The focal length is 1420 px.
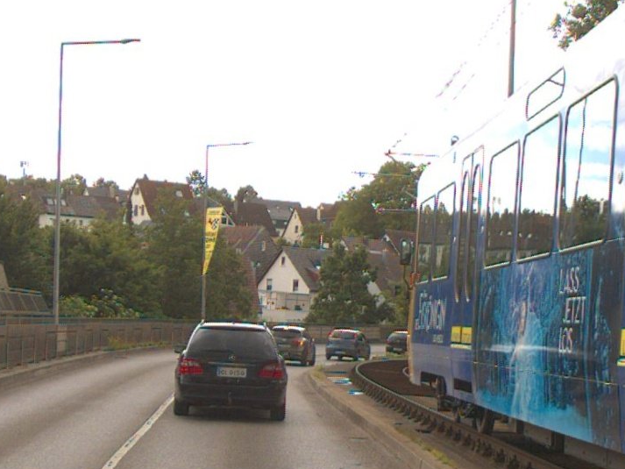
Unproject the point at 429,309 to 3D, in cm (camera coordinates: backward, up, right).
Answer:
(-1878, -95, 156)

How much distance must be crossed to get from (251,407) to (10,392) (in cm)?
676

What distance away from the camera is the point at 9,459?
14.8 m

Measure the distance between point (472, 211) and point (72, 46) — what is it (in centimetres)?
3584

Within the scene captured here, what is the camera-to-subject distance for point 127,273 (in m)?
79.0

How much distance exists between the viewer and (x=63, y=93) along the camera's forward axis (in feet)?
163

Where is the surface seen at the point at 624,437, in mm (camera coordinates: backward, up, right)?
(-9334, -1279, 2059)

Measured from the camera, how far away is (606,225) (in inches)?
393

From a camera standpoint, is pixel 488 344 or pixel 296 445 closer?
pixel 488 344

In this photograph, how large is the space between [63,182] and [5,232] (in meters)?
22.6

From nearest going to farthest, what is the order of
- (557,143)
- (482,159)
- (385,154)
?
(557,143)
(482,159)
(385,154)

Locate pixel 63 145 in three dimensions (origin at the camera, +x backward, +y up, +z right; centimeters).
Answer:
(-4964, 298, -873)

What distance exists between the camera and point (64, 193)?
4961 centimetres

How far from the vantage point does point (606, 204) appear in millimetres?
10006

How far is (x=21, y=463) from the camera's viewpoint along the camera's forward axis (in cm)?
1457

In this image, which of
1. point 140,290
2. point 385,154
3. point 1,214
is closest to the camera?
point 385,154

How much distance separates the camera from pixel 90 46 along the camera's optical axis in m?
49.8

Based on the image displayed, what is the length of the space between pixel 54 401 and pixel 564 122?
571 inches

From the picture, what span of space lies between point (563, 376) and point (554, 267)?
0.90 metres

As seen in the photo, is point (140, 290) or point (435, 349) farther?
point (140, 290)

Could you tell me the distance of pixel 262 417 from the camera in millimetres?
23165

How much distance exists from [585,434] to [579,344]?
0.65m
